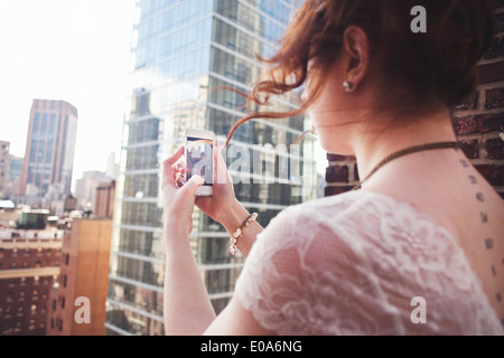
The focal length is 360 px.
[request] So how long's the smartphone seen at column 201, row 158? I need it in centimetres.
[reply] Probably 11.0 centimetres.
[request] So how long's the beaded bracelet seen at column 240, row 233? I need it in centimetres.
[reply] Probably 7.4 centimetres.
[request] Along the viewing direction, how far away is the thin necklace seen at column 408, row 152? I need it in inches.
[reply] The camera is 14.4 inches from the thin necklace seen at column 408, row 152.
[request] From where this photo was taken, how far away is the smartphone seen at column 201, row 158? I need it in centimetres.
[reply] 59.5 centimetres from the camera.
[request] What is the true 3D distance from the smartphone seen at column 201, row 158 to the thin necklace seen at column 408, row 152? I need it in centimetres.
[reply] Around 33.1 centimetres, point to point.
